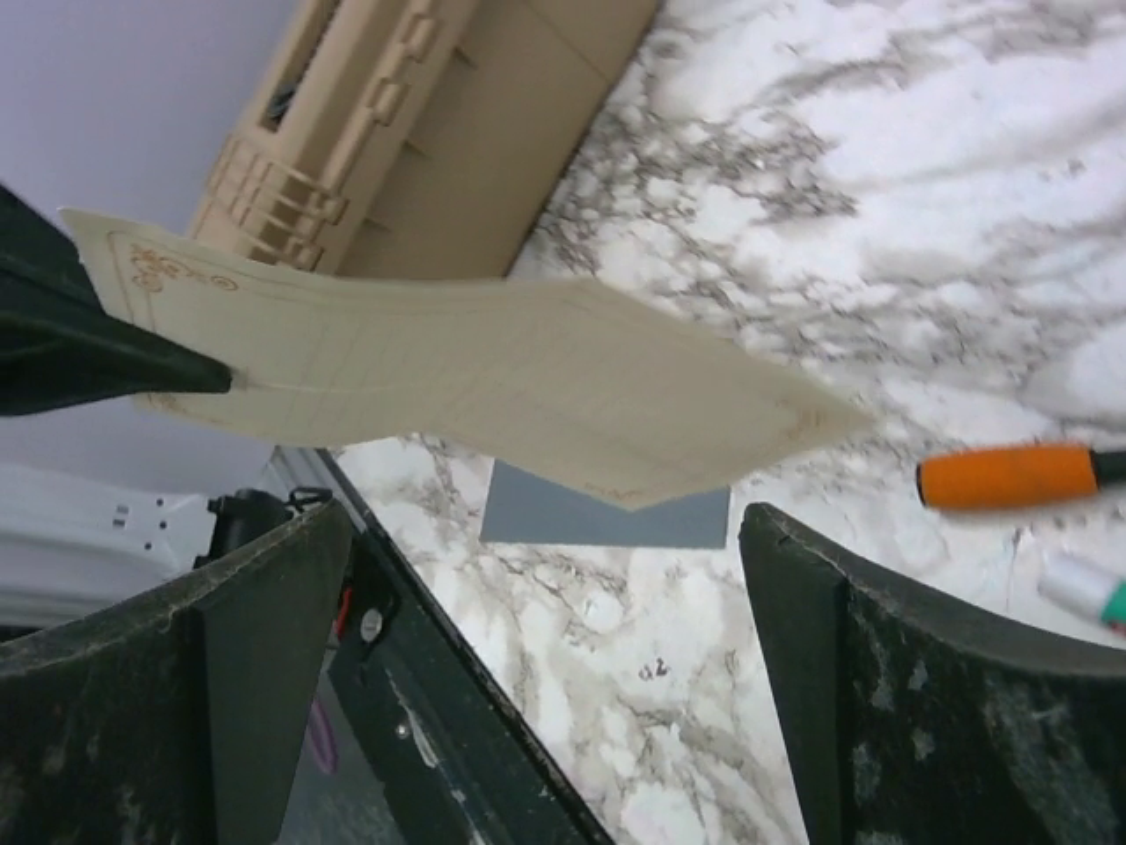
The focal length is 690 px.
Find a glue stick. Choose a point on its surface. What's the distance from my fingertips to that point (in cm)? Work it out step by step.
Where the fingertips would meet: pixel (541, 518), depth: about 14.9 cm
Glue stick: pixel (1088, 590), depth: about 25.6 cm
Forward = object depth - fingertip depth = 25.6 - 14.9 = 10.7 cm
Right of the fingertips: about 20.1 cm
Down from the fingertips: about 4.2 cm
Distance = sqrt(forward^2 + right^2 + down^2) = sqrt(10.7^2 + 20.1^2 + 4.2^2) = 23.2 cm
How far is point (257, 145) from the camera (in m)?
0.535
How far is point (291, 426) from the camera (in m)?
0.208
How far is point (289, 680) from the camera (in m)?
0.118
